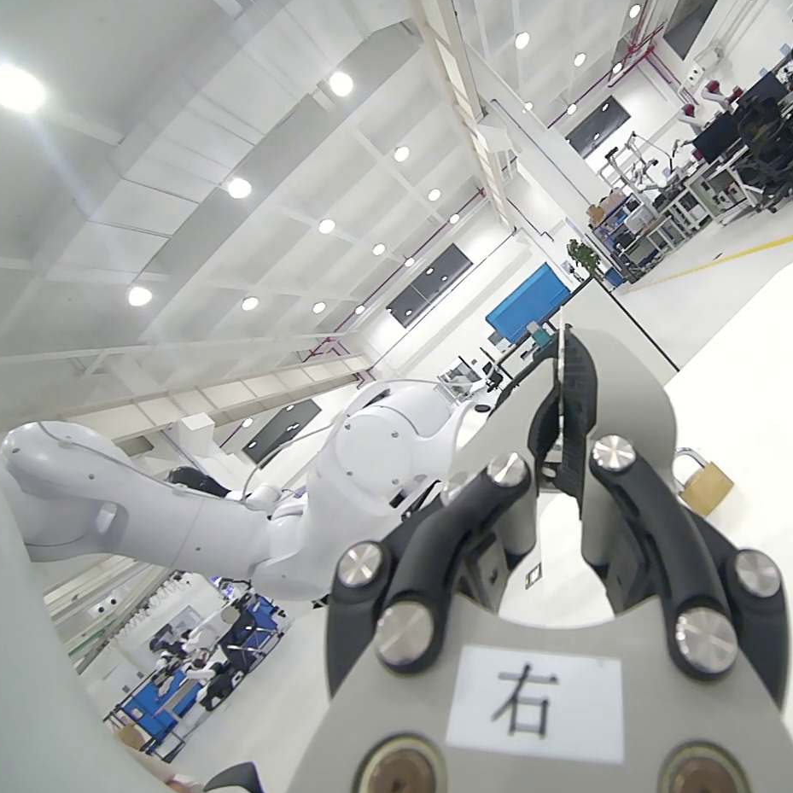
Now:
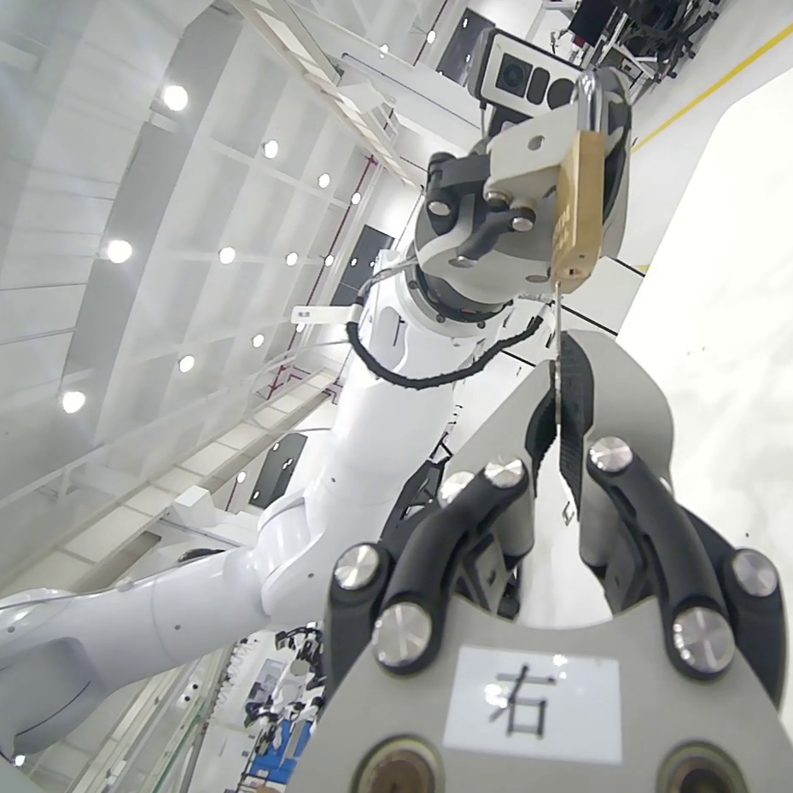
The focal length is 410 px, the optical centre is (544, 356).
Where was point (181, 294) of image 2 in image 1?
[273, 243]
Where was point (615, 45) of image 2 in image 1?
[728, 168]
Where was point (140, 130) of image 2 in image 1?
[301, 98]
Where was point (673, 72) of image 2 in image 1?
[773, 208]
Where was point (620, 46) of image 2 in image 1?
[733, 171]
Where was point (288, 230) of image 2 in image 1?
[387, 225]
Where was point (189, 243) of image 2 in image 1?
[299, 204]
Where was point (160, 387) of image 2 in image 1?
[217, 315]
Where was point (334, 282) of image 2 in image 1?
[405, 282]
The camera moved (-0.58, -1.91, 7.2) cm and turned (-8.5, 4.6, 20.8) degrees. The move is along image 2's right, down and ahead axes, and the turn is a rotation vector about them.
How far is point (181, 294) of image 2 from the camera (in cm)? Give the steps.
In image 1: (273, 243)
Lens distortion: too large to triangulate
Depth by eye ~ 362.8 cm
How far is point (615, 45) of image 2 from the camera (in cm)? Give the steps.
In image 1: (728, 168)
Lens distortion: too large to triangulate
Depth by eye ~ 380.2 cm
